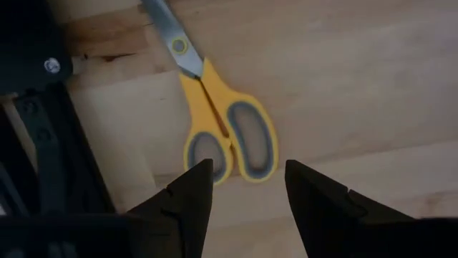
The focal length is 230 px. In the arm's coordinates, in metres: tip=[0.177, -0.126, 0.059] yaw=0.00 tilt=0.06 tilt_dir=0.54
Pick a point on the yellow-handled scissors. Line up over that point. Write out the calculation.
Yellow-handled scissors: at (217, 122)
Going straight down, the gripper lands at: (239, 127)
Error right in the image ≈ -0.016 m
Error up in the image ≈ 0.005 m
Image right, in the arm's axes = (cos(yaw), sin(yaw)) = (cos(0.00), sin(0.00)) = (1.000, 0.000)
Image up, in the arm's axes = (-sin(yaw), cos(yaw)) = (0.000, 1.000)
Move = error right · image right + error up · image up = -0.016 · (1.000, 0.000) + 0.005 · (0.000, 1.000) = (-0.016, 0.005) m
Target = tip + move = (0.177, -0.126) + (-0.016, 0.005) = (0.161, -0.121) m
Length of the move = √((-0.016)² + 0.005²) = 0.017 m
Lined up to begin with (within 0.02 m)? 0.017 < 0.02, so yes
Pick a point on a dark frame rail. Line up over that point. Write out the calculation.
Dark frame rail: at (49, 143)
Going straight down, the gripper lands at: (239, 127)
Error right in the image ≈ -0.135 m
Error up in the image ≈ -0.005 m
Image right, in the arm's axes = (cos(yaw), sin(yaw)) = (cos(0.00), sin(0.00)) = (1.000, 0.000)
Image up, in the arm's axes = (-sin(yaw), cos(yaw)) = (0.000, 1.000)
Move = error right · image right + error up · image up = -0.135 · (1.000, 0.000) + (-0.005) · (0.000, 1.000) = (-0.135, -0.005) m
Target = tip + move = (0.177, -0.126) + (-0.135, -0.005) = (0.042, -0.131) m
Length of the move = √((-0.135)² + (-0.005)²) = 0.135 m
Lined up to begin with (within 0.02 m)? 0.135 ≥ 0.02, so no
